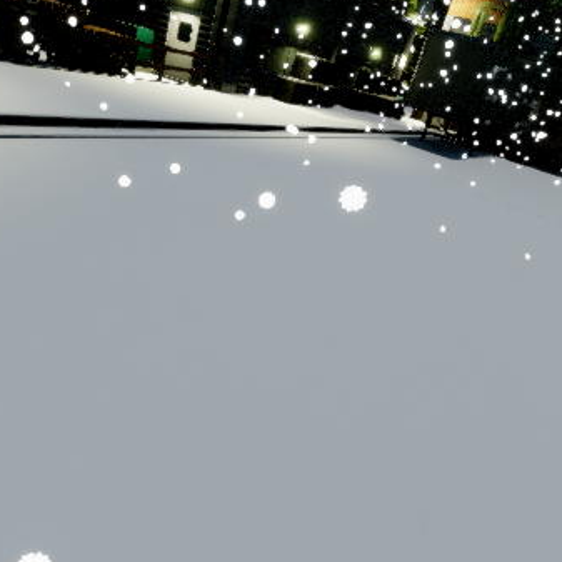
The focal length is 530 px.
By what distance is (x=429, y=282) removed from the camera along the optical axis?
7.25m

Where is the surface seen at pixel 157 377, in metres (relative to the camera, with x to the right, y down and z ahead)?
(-0.89, 0.69, 3.78)

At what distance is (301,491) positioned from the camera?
3.22 metres

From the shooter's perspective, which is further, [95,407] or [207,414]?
[207,414]

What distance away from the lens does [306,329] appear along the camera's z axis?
5066mm

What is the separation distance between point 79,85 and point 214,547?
12.6 metres

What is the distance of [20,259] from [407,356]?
12.2ft

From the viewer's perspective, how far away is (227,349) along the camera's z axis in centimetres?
436

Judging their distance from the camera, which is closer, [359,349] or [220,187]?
[359,349]

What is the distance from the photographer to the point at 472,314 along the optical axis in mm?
6622

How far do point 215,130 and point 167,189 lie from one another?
5.58 m

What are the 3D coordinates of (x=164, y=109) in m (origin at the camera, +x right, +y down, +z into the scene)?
(-2.89, -4.22, 12.79)

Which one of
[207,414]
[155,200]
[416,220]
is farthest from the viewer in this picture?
[416,220]

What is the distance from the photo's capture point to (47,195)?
20.8 feet

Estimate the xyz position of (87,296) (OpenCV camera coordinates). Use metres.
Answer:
(-1.68, 0.13, 4.51)

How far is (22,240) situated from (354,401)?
11.5 ft

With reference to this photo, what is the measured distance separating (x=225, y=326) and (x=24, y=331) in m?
1.66

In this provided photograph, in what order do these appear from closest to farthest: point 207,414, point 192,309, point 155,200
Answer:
point 207,414, point 192,309, point 155,200

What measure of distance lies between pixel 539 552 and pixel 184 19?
67.7 feet

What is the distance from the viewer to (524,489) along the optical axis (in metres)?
3.88

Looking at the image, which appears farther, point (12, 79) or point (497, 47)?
point (497, 47)

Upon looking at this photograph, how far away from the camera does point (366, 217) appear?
947cm

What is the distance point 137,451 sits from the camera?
311cm
